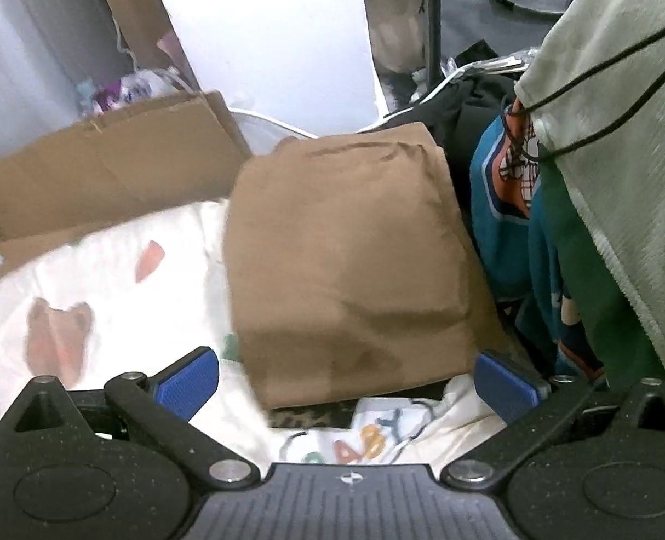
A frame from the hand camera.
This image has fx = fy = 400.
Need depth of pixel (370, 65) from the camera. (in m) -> 0.503
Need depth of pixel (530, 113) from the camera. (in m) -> 0.264
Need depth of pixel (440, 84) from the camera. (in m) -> 0.614
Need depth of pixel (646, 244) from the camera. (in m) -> 0.155
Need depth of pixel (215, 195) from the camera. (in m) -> 0.667
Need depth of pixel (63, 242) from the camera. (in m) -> 0.747
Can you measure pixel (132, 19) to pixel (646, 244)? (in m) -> 0.937
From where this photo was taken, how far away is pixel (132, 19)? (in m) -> 0.678
